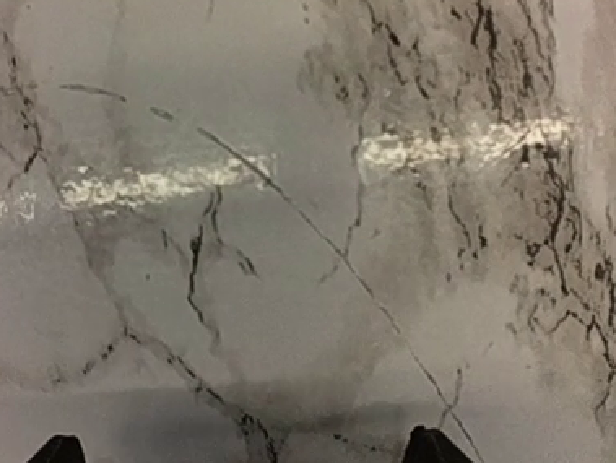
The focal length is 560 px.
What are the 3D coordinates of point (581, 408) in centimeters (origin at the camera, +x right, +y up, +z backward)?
(5.9, -3.9, -10.8)

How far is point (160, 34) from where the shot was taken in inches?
3.91

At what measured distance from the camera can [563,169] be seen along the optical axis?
0.102m

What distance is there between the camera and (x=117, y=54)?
10.0 centimetres

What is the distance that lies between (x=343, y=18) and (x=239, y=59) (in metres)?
0.021

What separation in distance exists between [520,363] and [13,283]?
0.106 metres

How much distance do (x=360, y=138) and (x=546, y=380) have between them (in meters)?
0.063

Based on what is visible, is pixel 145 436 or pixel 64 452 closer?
pixel 64 452

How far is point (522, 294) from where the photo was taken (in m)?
0.105

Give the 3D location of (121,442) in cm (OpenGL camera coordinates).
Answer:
(-3.9, -4.6, -11.0)

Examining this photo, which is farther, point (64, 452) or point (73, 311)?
point (73, 311)

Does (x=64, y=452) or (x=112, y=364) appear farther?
(x=112, y=364)

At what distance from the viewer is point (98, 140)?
0.334ft

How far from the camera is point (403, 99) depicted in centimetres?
10.1

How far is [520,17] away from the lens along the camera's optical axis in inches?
3.87

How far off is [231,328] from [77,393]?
0.123ft

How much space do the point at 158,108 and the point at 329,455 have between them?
0.254 feet

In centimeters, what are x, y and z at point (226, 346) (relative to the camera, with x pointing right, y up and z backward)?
(-1.5, -2.3, -10.7)

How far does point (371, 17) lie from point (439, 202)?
37 mm

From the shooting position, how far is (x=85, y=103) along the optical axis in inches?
3.98

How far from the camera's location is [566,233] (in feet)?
0.340
